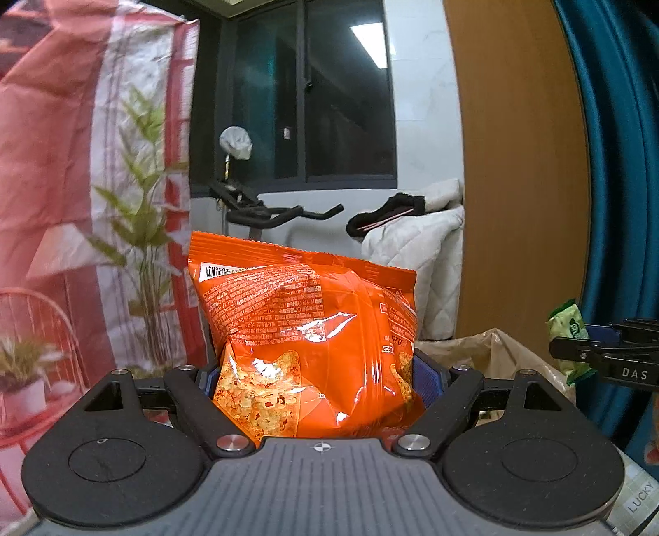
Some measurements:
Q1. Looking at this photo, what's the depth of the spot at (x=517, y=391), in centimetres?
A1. 7.3 cm

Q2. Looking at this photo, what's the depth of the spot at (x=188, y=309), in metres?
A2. 0.941 m

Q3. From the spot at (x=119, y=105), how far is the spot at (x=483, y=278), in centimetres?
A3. 104.0 cm

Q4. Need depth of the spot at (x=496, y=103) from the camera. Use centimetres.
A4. 46.5 cm

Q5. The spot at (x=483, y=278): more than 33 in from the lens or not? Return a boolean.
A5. False

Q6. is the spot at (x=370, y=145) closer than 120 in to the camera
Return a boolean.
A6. True

